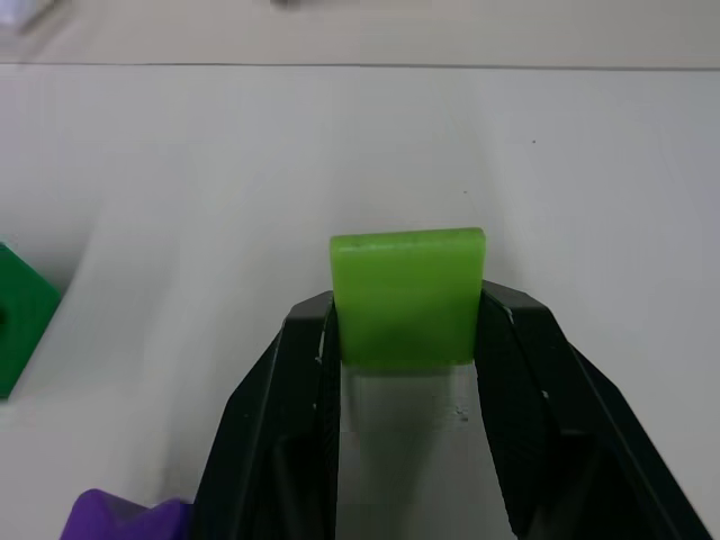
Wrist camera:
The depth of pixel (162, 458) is 0.098 meters.
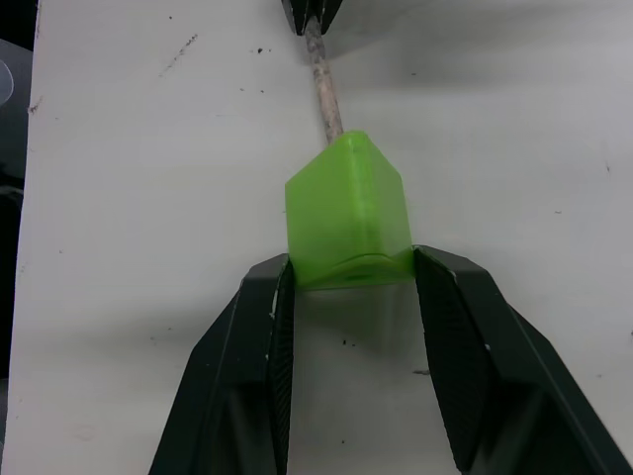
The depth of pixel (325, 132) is 0.109 meters.
